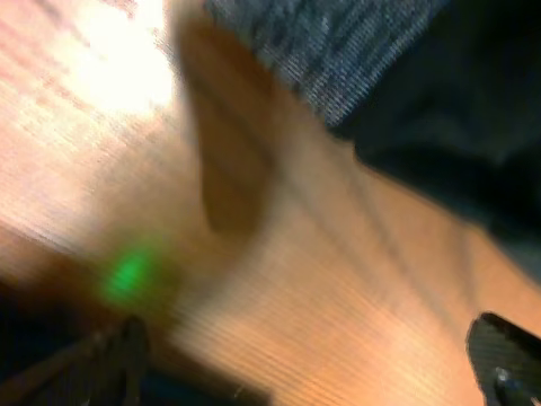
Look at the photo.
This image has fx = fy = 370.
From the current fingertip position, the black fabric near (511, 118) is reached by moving 57 mm right, 49 mm up and 30 mm forward.
